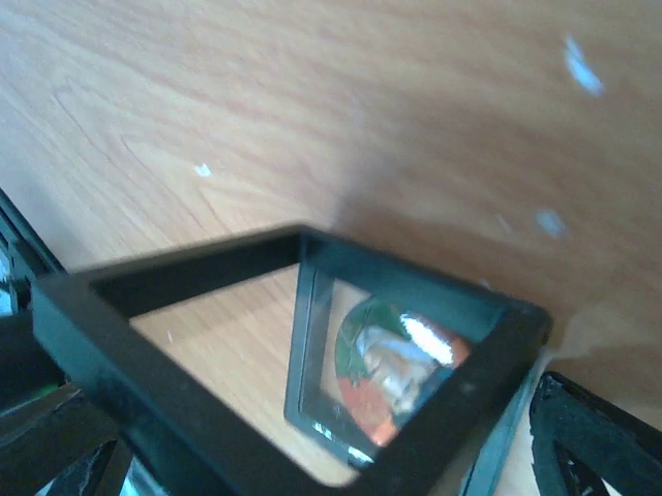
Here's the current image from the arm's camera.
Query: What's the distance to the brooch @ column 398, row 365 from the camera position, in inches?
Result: 4.6 in
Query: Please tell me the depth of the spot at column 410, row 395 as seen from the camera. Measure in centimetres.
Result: 11.5 cm
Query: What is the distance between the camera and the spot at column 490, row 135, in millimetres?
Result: 93 mm
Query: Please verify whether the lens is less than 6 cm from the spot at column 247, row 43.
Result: Nope
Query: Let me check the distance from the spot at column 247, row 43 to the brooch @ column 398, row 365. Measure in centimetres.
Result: 11.5 cm
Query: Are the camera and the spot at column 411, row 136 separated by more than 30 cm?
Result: Nope
